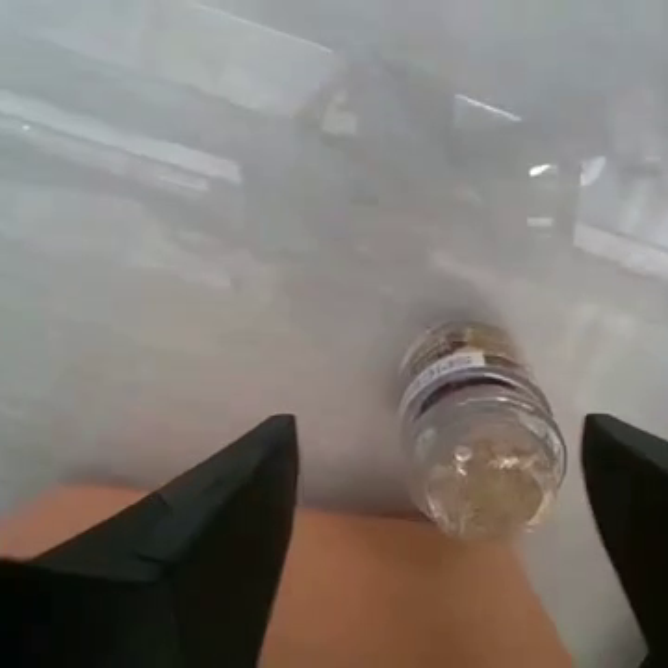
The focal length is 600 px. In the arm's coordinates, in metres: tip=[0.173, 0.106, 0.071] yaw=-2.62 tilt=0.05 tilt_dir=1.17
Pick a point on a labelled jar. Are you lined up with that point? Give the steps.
Labelled jar: pixel (479, 433)
Where the gripper would land: (431, 294)
Gap right in the image ≈ 0.010 m
Gap up in the image ≈ -0.014 m
Image right, in the arm's axes = (cos(yaw), sin(yaw)) = (cos(-2.62), sin(-2.62)) = (-0.867, -0.498)
Image up, in the arm's axes = (-sin(yaw), cos(yaw)) = (0.498, -0.867)
Move = gap right × image right + gap up × image up = 0.010 × (-0.867, -0.498) + (-0.014) × (0.498, -0.867) = (-0.016, 0.007) m
New position = tip + move = (0.173, 0.106) + (-0.016, 0.007) = (0.157, 0.113) m
Length of the move = √((-0.016)² + 0.007²) = 0.017 m
Lined up (within 0.02 m)? 0.017 < 0.02, so yes
